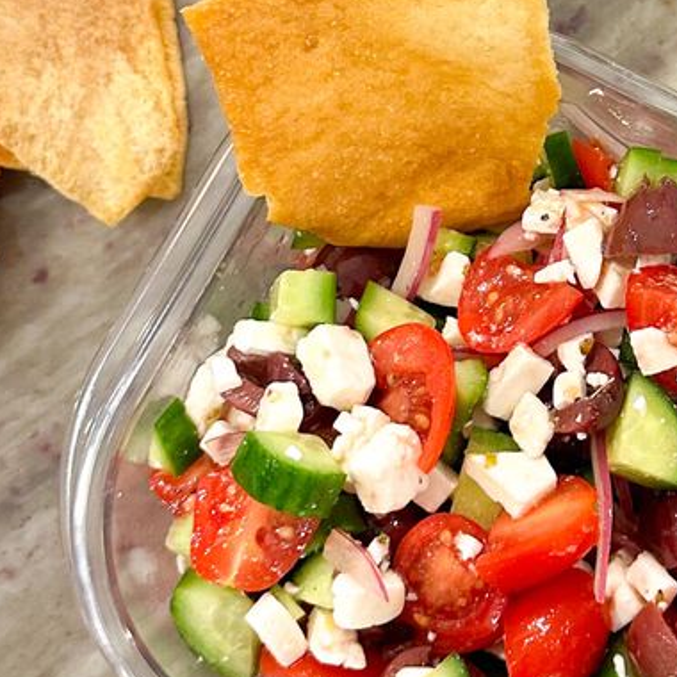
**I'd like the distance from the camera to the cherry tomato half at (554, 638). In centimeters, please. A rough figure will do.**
38 cm.

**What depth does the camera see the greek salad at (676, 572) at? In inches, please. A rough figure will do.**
15 in.

